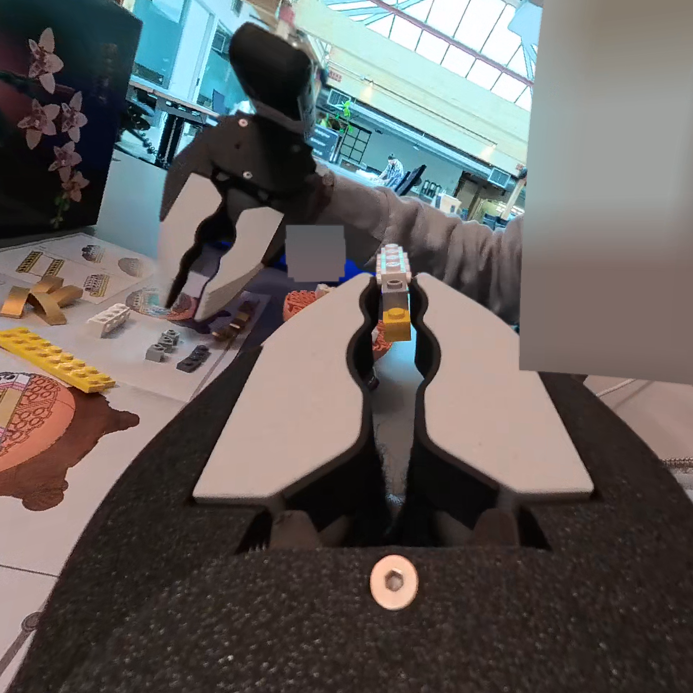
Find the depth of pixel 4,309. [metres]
0.242m

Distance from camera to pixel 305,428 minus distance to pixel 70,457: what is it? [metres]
-0.099m

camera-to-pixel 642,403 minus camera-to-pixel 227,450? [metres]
0.173m

